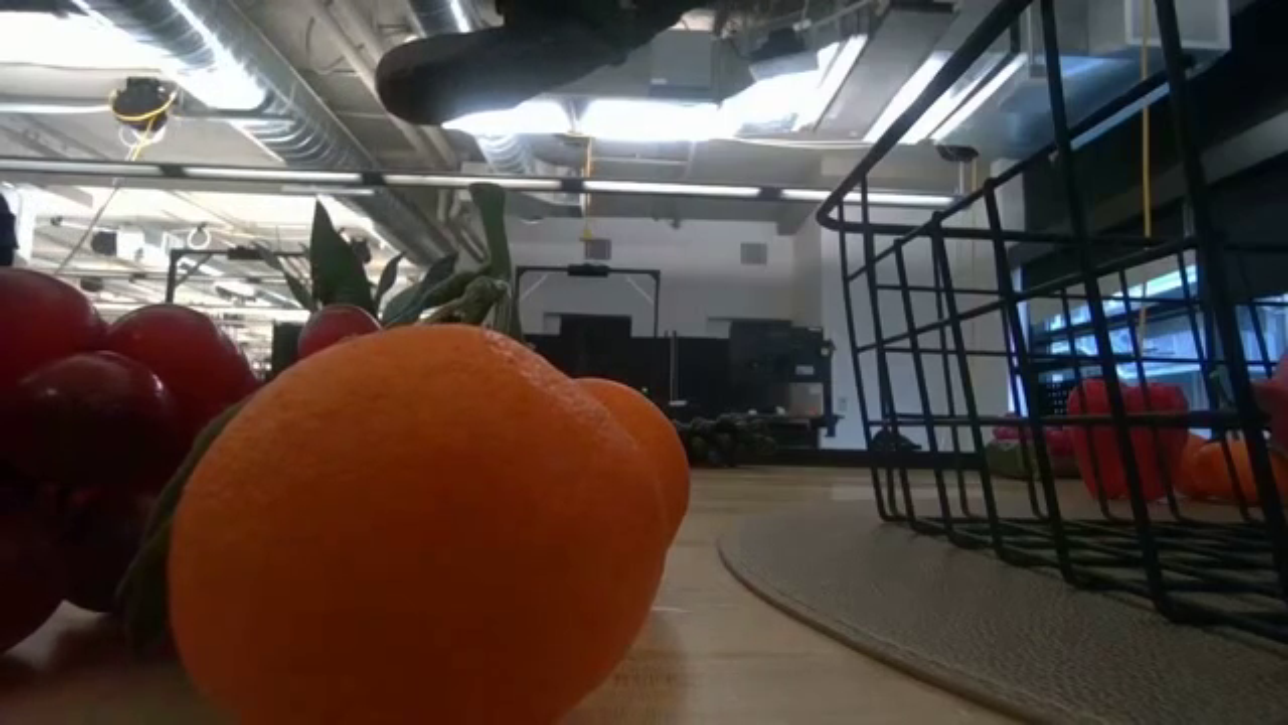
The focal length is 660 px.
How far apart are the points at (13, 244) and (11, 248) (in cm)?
0.3
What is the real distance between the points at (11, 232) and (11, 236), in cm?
0.3
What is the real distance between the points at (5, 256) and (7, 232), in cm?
1.5
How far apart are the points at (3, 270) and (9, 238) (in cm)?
2.0
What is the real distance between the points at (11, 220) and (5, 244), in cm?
1.8
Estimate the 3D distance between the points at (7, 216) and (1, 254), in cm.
2.4
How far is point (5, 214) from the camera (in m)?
0.398
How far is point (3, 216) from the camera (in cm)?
39.6
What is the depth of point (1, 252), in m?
0.398
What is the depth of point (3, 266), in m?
0.400
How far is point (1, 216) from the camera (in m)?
0.395
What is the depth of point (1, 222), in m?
0.395
